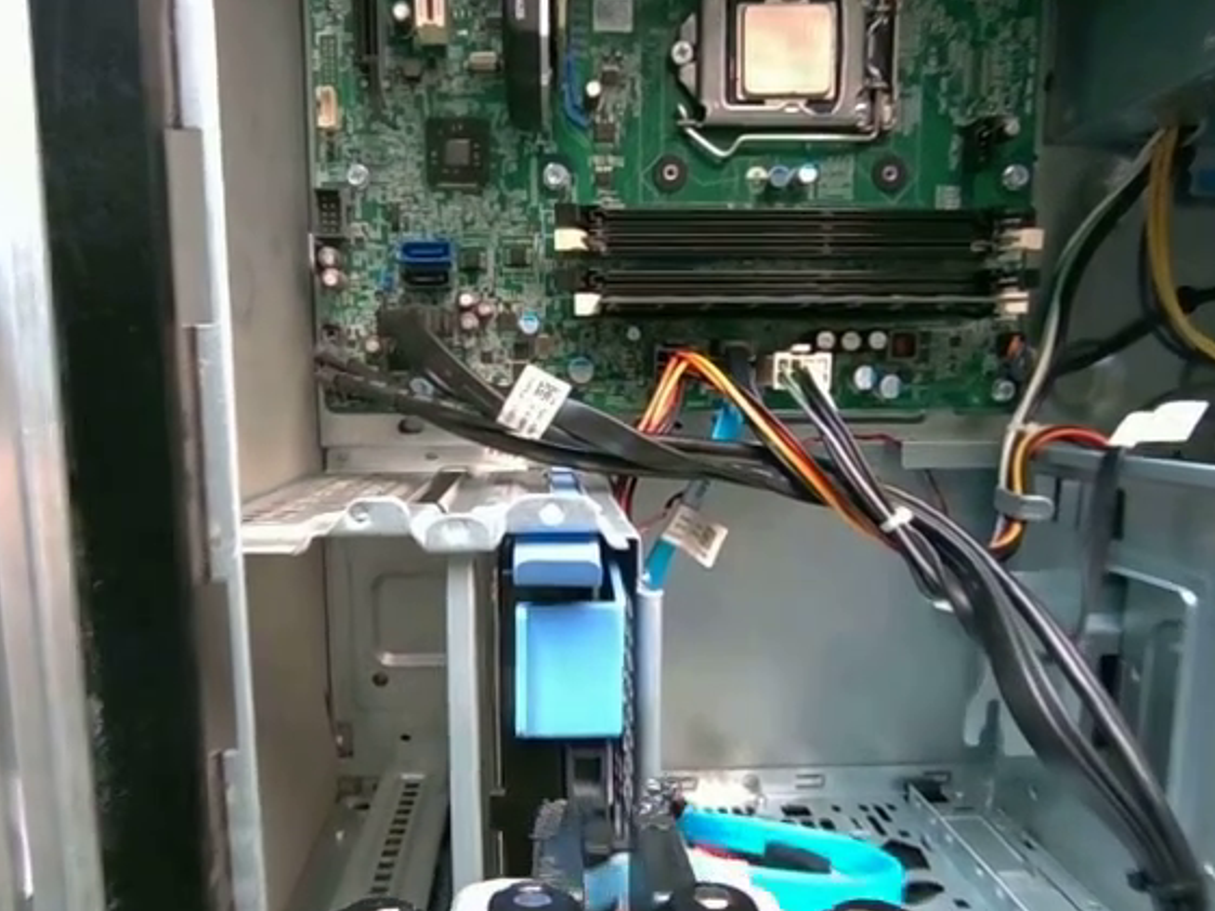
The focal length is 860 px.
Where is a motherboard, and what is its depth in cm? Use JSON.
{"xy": [609, 169], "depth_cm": 28.5}
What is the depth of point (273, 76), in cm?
25.1
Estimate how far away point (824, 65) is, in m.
0.279
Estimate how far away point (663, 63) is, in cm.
28.3
